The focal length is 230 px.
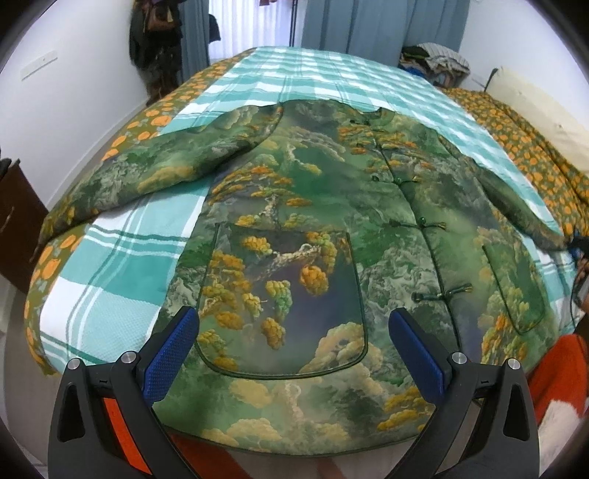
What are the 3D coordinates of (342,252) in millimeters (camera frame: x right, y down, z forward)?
(48, 7, 218)

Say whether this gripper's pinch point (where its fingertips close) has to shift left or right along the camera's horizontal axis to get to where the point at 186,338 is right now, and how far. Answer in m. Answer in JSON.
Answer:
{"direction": "left", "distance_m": 0.049}

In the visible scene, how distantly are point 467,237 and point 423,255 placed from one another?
9.5 centimetres

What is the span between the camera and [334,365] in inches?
6.20

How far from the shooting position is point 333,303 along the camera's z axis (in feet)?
0.618

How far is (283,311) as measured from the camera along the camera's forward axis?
7.09 inches

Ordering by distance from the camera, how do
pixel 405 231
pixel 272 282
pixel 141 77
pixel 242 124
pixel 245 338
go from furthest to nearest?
1. pixel 141 77
2. pixel 242 124
3. pixel 405 231
4. pixel 272 282
5. pixel 245 338

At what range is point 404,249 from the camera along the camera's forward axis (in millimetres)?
230

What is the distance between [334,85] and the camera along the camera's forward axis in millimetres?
640

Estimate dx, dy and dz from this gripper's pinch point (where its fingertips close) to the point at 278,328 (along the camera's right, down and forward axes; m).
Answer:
(-0.011, 0.030, 0.041)

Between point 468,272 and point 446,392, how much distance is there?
222mm

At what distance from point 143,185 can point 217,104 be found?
352mm

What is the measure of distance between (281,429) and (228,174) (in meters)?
0.297

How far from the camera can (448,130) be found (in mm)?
589

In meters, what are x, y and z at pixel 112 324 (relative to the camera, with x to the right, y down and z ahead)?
(-0.180, 0.078, 0.165)

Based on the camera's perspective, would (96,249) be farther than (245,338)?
Yes

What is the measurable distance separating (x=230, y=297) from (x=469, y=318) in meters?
0.237

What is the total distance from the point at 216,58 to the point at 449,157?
3.757 meters

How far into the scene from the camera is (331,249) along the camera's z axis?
0.219 m

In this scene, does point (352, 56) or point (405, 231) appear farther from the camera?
point (352, 56)

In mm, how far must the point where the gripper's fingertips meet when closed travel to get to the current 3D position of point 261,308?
58

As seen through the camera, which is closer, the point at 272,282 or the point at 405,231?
the point at 272,282

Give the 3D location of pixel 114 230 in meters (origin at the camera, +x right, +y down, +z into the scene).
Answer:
(-0.247, -0.021, 0.246)

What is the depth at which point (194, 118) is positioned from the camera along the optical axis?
42.7 centimetres

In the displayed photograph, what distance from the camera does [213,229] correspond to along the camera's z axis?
23.0 cm

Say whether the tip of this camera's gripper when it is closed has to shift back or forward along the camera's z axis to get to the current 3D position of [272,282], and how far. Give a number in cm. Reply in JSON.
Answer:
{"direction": "forward", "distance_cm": 6.4}

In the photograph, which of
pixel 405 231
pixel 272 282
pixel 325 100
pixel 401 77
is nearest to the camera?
pixel 272 282
